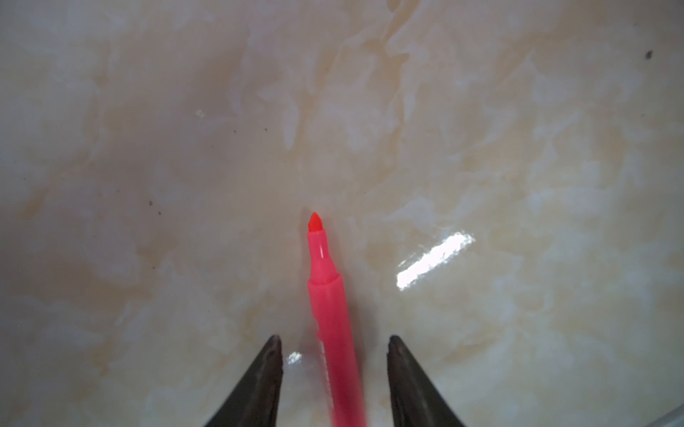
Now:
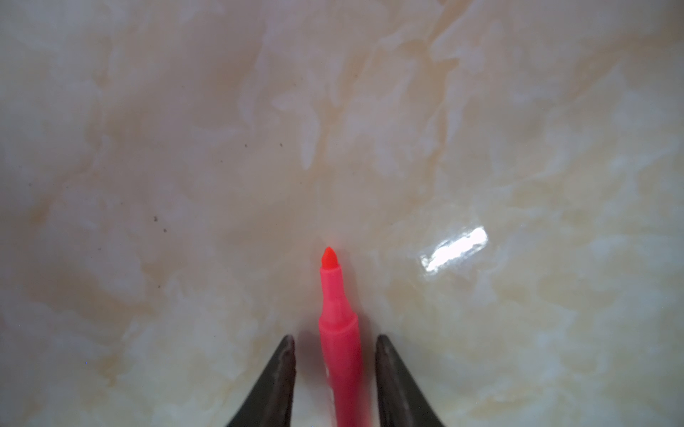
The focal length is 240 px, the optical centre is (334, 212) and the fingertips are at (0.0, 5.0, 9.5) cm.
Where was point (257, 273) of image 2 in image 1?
[247, 245]
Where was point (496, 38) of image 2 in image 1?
[437, 36]
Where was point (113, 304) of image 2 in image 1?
[107, 290]
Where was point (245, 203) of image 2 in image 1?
[234, 182]
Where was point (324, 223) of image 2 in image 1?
[307, 195]
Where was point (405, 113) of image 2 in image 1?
[369, 98]
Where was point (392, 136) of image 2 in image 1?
[360, 118]
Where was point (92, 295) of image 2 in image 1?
[86, 283]
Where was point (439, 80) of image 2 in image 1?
[395, 71]
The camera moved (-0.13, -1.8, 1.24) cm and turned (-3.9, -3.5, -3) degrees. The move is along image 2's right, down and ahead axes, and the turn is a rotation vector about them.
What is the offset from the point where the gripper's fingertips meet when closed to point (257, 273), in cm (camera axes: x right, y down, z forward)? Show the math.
Match in image 1: (247, 245)
Lens distortion: small
With the camera's turn undone = (247, 245) rotated by (3.9, 3.5, 3) degrees = (263, 224)
Parallax in y = 224 - 273 = -49 px
Pixels from centre = 224 - 212 = 12 px
Depth = (focal length × move down - pixels from centre × move ahead) / parallax = (240 × (-1.8) - 12 × 1.24) / (-49) = (-432 - 14.88) / (-49) = -446.88 / (-49) = 9.1 cm
Right of the camera = (x - centre x) × depth / focal length = (257 - 334) × 9.1 / 240 = -2.9 cm
Down from the camera = (y - centre y) × depth / focal length = (273 - 212) × 9.1 / 240 = 2.3 cm
Offset = (right, down, depth) - fingertips = (-2.9, 2.3, 9.1) - (0.0, 5.0, 9.5) = (-2.9, -2.7, -0.4) cm
Between the fingers? no
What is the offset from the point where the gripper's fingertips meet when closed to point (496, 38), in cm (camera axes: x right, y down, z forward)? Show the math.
Match in image 1: (437, 36)
Lens distortion: small, but non-square pixels can throw off triangulation
Depth ≈ 7.7 cm
Right of the camera ≈ 5.2 cm
Down from the camera ≈ -5.2 cm
Offset = (right, down, depth) - fingertips = (5.2, -5.2, 7.7) - (0.0, 5.0, 9.5) = (5.2, -10.2, -1.8) cm
Between the fingers? no
